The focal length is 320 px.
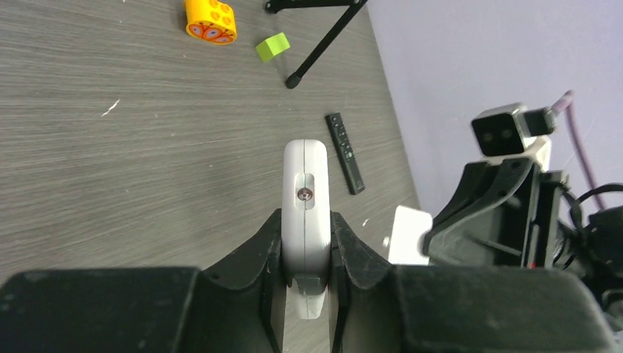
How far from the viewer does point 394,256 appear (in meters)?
0.20

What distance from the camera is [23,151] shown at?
24.2 centimetres

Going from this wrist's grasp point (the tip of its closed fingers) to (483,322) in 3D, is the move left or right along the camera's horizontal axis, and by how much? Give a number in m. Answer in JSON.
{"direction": "right", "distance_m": 0.020}

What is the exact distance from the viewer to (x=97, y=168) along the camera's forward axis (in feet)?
0.91

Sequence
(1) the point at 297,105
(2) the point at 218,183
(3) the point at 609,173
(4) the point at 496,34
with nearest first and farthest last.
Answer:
(2) the point at 218,183 → (1) the point at 297,105 → (3) the point at 609,173 → (4) the point at 496,34

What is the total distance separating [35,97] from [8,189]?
0.253 ft

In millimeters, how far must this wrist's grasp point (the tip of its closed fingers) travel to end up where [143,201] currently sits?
220

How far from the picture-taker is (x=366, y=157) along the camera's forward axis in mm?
660

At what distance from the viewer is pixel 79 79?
0.923 feet

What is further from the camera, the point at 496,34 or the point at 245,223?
the point at 496,34

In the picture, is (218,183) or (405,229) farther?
(218,183)

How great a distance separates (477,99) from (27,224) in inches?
31.67

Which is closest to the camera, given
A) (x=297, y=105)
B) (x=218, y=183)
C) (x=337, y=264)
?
(x=337, y=264)

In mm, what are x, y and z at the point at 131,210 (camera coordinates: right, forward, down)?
(-167, 293, 31)

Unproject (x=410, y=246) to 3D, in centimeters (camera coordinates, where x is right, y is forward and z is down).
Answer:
(6.5, 21.0, 4.6)

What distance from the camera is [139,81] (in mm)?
323

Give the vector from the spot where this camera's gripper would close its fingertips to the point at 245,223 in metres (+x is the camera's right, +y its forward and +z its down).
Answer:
(-0.078, 0.239, 0.038)

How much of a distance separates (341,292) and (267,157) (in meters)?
0.37

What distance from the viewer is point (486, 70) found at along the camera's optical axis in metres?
0.71

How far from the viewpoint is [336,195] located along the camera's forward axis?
1.800ft

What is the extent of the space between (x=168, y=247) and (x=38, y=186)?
0.381 feet

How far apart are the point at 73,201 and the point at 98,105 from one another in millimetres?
91

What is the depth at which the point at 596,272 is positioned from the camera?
26.4cm

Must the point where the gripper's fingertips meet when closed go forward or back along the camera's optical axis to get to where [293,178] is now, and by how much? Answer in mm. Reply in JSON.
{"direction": "back", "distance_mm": 33}

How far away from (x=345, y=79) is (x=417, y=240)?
50.5 centimetres

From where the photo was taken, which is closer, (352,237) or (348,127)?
(352,237)

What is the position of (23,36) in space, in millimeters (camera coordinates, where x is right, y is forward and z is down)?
(-235, 256, -115)
